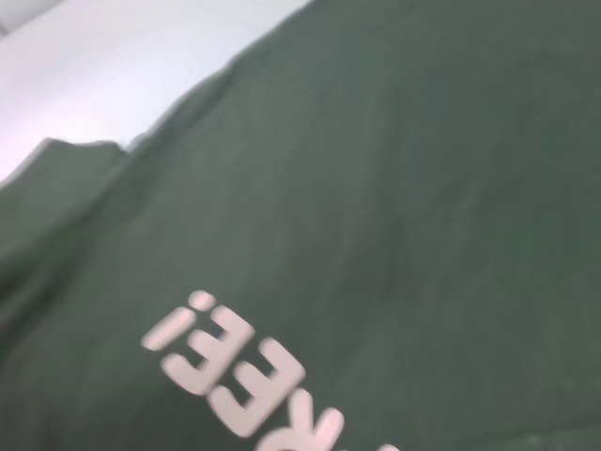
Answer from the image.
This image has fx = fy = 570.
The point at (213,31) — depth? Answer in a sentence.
The estimated depth of the point at (213,31) from the camera is 59 cm.

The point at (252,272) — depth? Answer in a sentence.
The estimated depth of the point at (252,272) from the camera is 39 cm.

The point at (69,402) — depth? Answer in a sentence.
The estimated depth of the point at (69,402) from the camera is 35 cm.

